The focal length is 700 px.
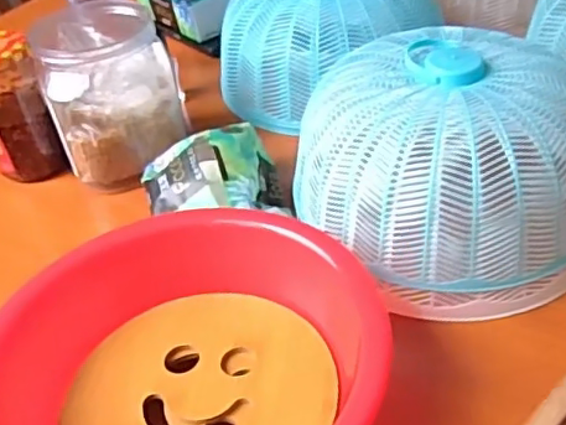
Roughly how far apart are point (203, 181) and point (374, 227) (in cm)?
14.1

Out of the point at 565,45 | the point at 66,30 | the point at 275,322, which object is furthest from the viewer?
the point at 66,30

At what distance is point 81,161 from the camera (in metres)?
0.620

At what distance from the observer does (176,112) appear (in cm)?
62.7

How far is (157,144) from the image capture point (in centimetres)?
62.4

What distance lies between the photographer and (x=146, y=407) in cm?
42.1

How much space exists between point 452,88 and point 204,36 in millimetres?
429

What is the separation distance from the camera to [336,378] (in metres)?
0.419

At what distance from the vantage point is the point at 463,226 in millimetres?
439

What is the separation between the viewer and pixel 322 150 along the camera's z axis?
0.501 meters

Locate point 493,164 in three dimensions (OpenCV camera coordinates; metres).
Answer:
(0.135, -0.031, 0.440)

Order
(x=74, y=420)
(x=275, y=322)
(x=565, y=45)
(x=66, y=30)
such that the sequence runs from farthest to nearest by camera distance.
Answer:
(x=66, y=30) > (x=565, y=45) > (x=275, y=322) > (x=74, y=420)

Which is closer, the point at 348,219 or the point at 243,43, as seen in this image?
the point at 348,219

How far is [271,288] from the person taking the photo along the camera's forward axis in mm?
445

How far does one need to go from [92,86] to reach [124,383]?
0.907ft

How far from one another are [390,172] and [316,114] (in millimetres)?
98

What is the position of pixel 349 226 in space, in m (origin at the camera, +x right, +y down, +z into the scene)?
(0.046, 0.009, 0.480)

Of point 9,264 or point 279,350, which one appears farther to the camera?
point 9,264

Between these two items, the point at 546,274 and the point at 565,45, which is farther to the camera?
the point at 565,45

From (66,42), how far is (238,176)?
0.221 metres

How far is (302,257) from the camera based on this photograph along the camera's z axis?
431 mm

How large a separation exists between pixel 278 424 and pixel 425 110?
22.5 cm

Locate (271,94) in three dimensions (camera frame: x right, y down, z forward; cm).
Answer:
(-1.0, -11.1, 67.0)
